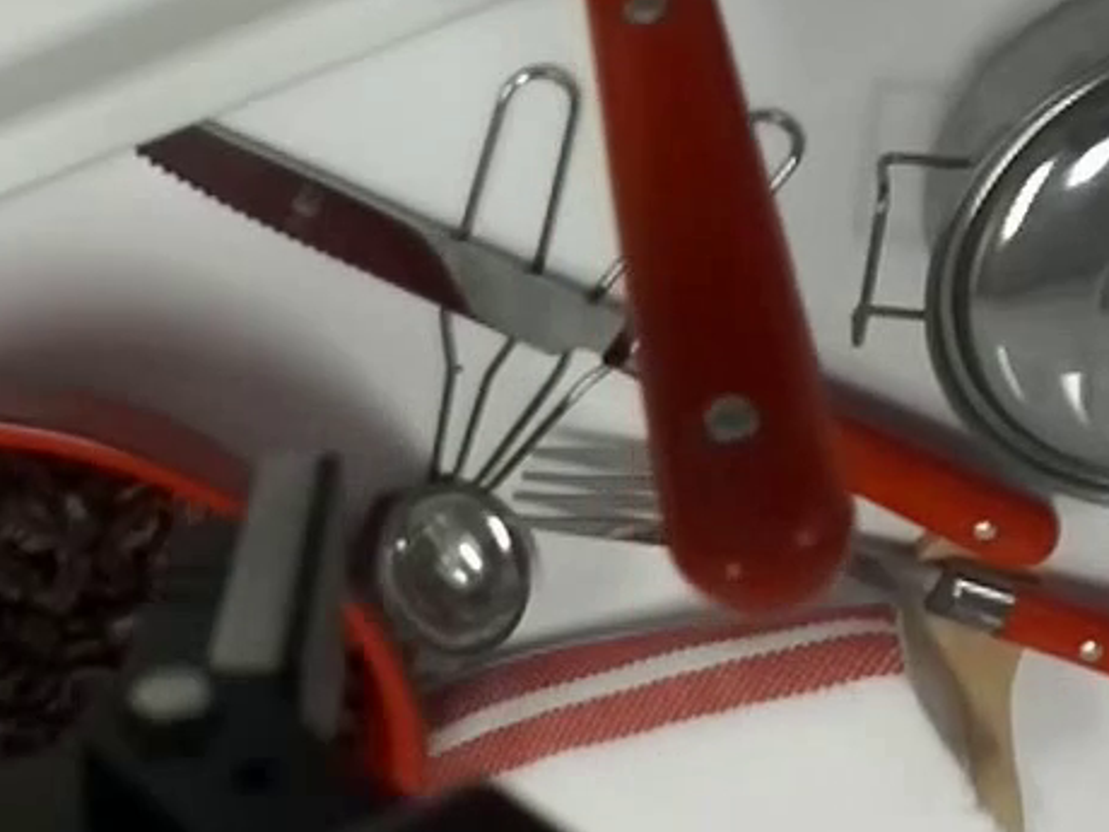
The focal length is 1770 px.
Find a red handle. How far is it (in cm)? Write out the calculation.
Pixel: (731, 370)
Edge pixels: (625, 256), (779, 225)
Apparent span = sqrt((779 - 625)**2 + (256 - 225)**2) = 157 px
Physical span ~ 1.5 cm
Distance from the camera = focal length * physical span / apparent span = 1770 * 1.5 / 157 = 16.9 cm
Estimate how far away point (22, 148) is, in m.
0.306
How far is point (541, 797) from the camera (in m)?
0.388
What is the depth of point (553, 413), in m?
0.361
